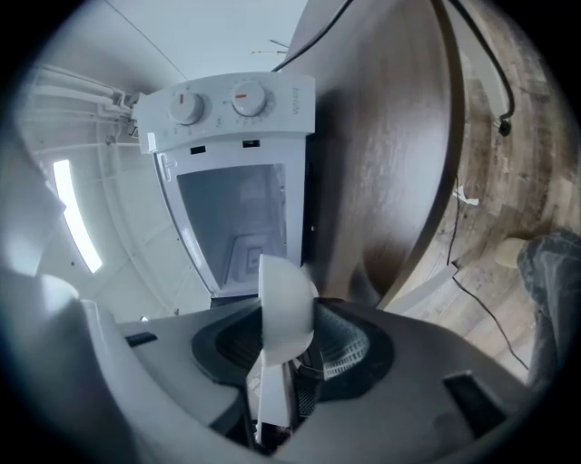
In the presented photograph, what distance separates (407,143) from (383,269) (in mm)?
97

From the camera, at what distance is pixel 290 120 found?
145 mm

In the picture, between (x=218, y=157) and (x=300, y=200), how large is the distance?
149 mm

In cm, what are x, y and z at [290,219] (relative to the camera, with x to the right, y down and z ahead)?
(-0.4, -1.8, 25.5)

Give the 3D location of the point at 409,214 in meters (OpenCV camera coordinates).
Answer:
(0.077, -0.010, 0.073)

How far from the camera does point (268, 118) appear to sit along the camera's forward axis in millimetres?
139

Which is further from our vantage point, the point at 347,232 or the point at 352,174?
the point at 347,232

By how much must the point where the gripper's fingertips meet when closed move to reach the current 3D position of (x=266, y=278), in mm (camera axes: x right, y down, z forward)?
(-13, -14, -4)

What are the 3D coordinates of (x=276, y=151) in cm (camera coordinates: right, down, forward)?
(-2.3, -11.6, 18.8)

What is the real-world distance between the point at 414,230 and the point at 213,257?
36.3 cm

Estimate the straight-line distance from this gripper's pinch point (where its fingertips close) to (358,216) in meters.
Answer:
0.100

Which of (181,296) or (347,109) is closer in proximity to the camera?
(347,109)

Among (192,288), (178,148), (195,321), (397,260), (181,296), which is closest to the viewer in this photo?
(195,321)

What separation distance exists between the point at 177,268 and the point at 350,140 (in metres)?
4.382

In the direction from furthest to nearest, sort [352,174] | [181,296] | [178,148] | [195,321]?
1. [181,296]
2. [178,148]
3. [352,174]
4. [195,321]

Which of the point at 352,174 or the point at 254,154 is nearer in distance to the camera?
the point at 352,174

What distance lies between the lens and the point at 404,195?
7.5cm

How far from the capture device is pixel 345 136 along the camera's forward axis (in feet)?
0.396

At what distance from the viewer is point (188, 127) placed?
121 millimetres

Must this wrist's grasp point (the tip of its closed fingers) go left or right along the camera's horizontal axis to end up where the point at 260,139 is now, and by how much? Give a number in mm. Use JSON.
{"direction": "left", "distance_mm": 38}

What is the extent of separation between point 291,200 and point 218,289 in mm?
285

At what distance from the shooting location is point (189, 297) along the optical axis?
314.9cm

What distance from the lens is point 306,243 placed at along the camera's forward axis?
12.10 inches

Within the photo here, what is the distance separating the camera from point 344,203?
0.482 ft

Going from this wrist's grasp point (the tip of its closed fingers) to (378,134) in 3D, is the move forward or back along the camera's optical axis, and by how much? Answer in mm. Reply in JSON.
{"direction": "back", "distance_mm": 24}

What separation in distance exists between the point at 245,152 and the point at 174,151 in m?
0.110

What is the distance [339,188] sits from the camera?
5.92 inches
